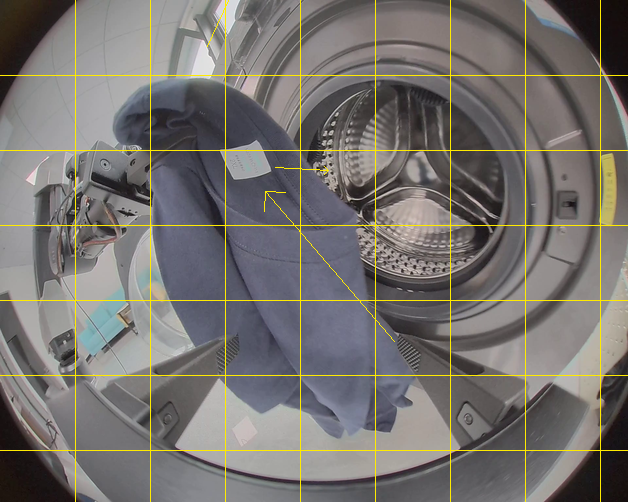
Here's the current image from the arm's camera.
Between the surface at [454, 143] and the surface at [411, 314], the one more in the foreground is the surface at [411, 314].
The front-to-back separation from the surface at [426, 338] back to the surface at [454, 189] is 0.087 m.
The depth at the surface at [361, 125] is 0.368 m.
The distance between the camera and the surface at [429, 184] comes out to 0.344 m.
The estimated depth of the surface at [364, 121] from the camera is 0.357 m.
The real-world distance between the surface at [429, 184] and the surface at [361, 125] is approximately 0.228 m.
